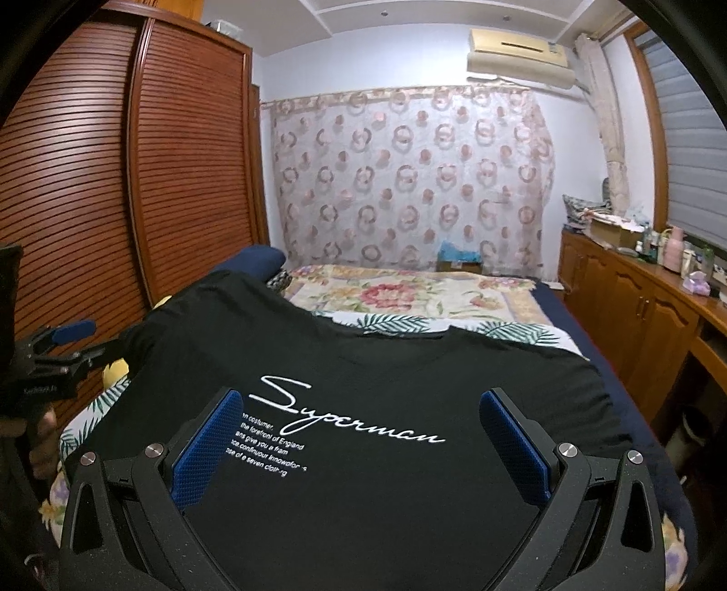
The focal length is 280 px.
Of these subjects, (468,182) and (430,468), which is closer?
(430,468)

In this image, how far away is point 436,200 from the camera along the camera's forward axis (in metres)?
1.923

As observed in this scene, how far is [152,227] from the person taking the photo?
0.819 m

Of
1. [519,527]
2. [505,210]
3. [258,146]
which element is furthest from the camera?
[505,210]

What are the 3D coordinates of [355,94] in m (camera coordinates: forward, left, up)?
(1.717, 0.019, 1.676)

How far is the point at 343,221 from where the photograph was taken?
7.141ft

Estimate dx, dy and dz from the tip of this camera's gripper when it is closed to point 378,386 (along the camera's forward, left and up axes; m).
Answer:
(0.199, -0.023, -0.050)

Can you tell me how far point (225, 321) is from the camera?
428 millimetres

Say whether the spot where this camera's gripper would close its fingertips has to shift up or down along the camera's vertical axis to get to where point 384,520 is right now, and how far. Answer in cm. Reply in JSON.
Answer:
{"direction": "down", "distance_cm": 12.4}

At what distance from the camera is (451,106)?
1579mm

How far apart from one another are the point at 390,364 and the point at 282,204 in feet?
7.297

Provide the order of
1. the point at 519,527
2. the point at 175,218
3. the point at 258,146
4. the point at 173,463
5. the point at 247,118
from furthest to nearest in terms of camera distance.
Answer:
the point at 258,146 → the point at 247,118 → the point at 175,218 → the point at 519,527 → the point at 173,463

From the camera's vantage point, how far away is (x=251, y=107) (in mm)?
1263

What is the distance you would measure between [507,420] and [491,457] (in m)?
0.179

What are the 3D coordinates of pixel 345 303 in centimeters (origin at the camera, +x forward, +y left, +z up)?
(117.9, 5.4, 3.7)

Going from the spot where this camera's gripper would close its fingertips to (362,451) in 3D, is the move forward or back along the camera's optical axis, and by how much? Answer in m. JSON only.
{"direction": "forward", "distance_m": 0.115}

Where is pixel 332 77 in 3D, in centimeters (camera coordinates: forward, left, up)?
(169.1, 20.5, 188.6)

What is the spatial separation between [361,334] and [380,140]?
1.931 m

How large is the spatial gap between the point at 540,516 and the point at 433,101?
7.491ft

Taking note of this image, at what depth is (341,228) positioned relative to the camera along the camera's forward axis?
7.244 ft

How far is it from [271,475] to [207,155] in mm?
1310

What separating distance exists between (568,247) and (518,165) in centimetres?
72.4

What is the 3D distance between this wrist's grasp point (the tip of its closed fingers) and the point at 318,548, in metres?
0.143

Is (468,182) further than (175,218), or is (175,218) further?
(468,182)

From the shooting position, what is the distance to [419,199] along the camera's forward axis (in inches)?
77.09

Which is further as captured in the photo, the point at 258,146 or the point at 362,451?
the point at 258,146

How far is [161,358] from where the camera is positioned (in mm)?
349
